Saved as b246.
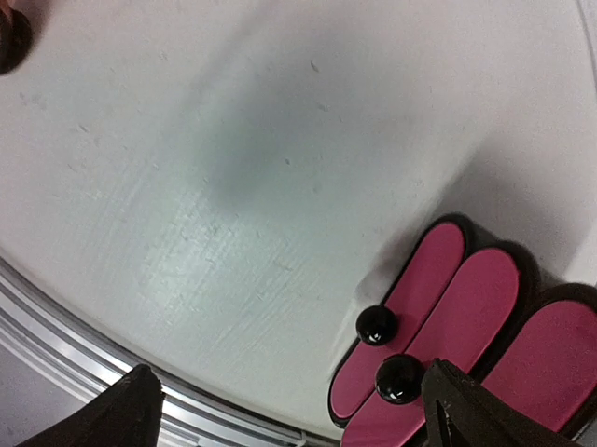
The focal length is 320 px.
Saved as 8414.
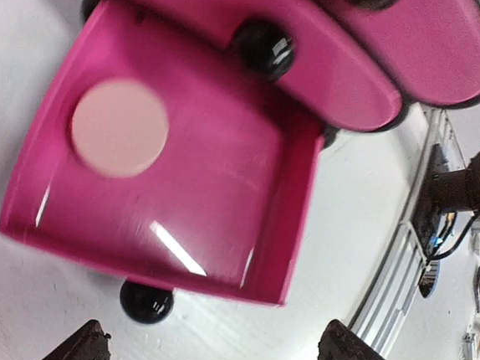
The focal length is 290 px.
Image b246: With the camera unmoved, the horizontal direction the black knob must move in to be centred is left.
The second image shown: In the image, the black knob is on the left.
